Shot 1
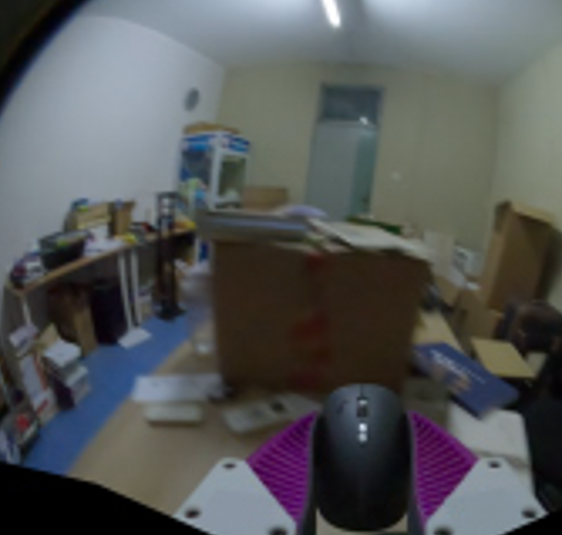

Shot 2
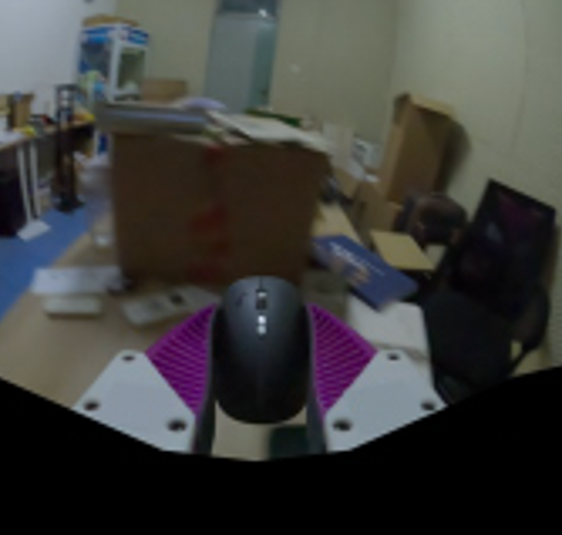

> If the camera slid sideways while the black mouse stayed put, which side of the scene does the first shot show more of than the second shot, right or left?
Left.
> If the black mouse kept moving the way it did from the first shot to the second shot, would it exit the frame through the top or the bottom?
The top.
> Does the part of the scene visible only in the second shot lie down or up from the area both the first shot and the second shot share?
Down.
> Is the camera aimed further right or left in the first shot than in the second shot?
Left.
